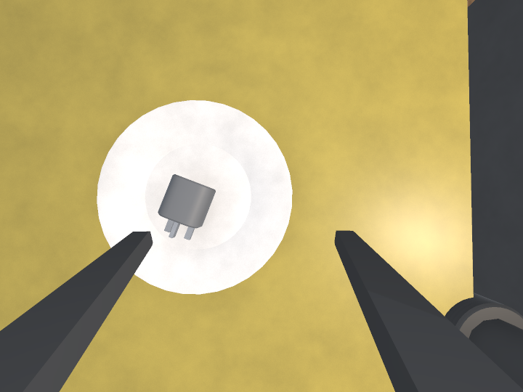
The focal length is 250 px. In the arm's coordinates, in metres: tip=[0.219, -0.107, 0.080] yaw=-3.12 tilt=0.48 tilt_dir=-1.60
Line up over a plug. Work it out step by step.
Plug: at (185, 205)
Going straight down, the gripper lands at: (250, 219)
Error right in the picture ≈ -0.060 m
Error up in the picture ≈ 0.015 m
Picture right, in the arm's axes = (cos(yaw), sin(yaw)) = (cos(-3.12), sin(-3.12)) = (-1.000, -0.022)
Picture up, in the arm's axes = (-sin(yaw), cos(yaw)) = (0.022, -1.000)
Move = error right × picture right + error up × picture up = -0.060 × (-1.000, -0.022) + 0.015 × (0.022, -1.000) = (0.060, -0.014) m
Target = tip + move = (0.219, -0.107) + (0.060, -0.014) = (0.279, -0.121) m
Length of the move = √(0.060² + (-0.014)²) = 0.062 m
Lined up before the move (within 0.02 m)? 0.062 ≥ 0.02, so no
